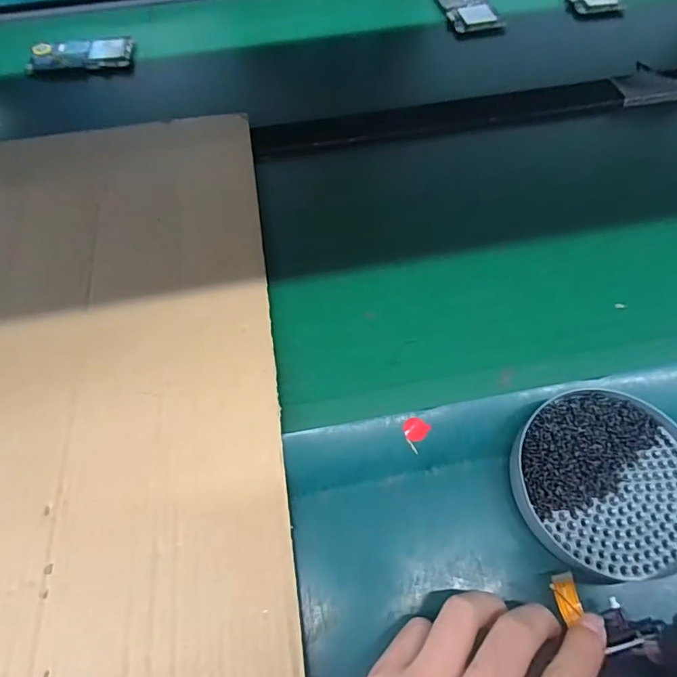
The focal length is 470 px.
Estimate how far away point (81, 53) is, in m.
0.557
